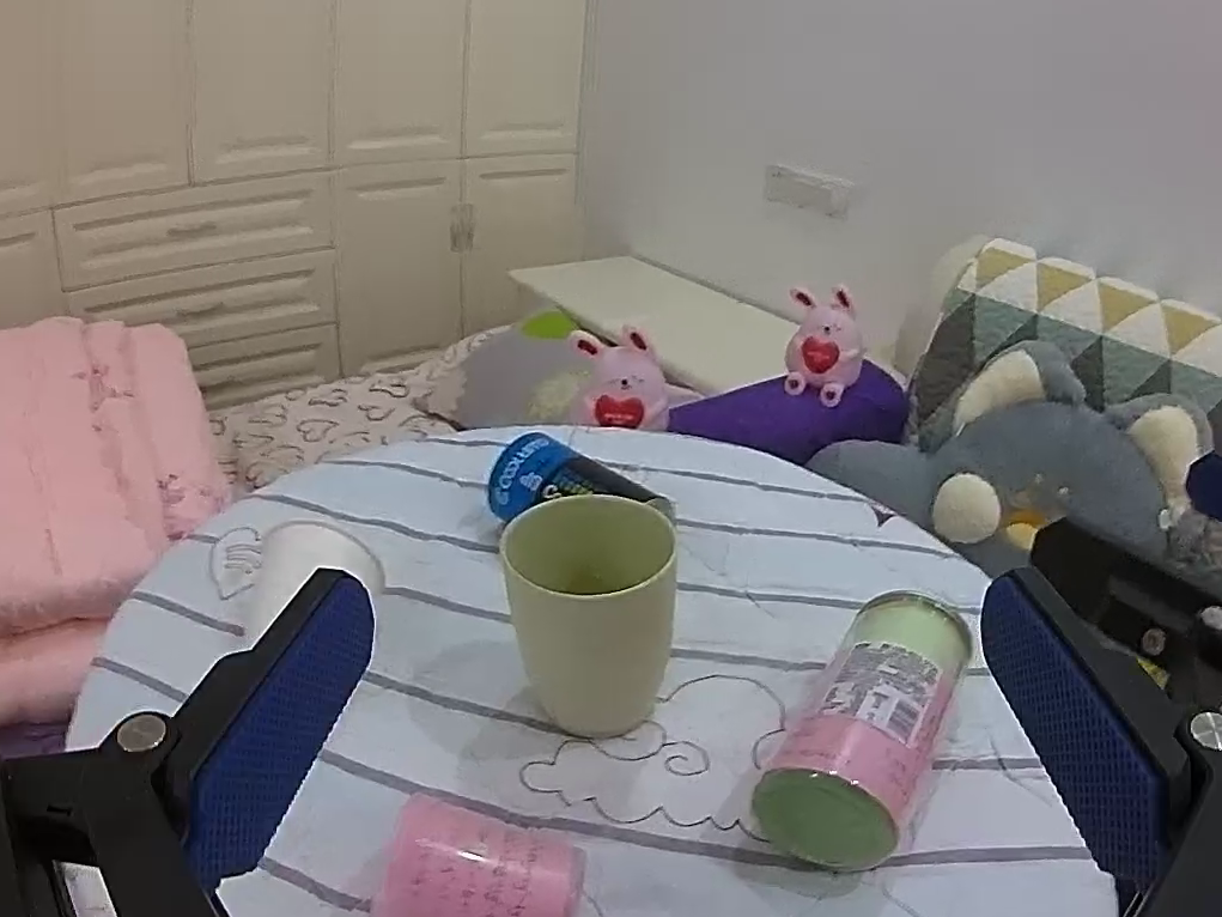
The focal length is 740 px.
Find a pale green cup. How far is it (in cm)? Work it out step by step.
Position in the image: (584, 565)
Endpoints: (511, 615), (673, 615)
Size in pixels = 673 - 511 = 162 px
Real size ≈ 7.0 cm
Depth = focal length * real size / size in pixels = 740 * 7.0 / 162 = 32.0 cm
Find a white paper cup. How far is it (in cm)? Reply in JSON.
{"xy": [299, 548], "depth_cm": 33.3}
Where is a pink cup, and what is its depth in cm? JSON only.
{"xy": [485, 894], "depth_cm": 19.3}
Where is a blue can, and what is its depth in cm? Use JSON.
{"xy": [539, 468], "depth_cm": 45.0}
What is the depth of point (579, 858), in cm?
22.0
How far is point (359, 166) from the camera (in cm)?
186.2
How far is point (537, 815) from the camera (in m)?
0.277
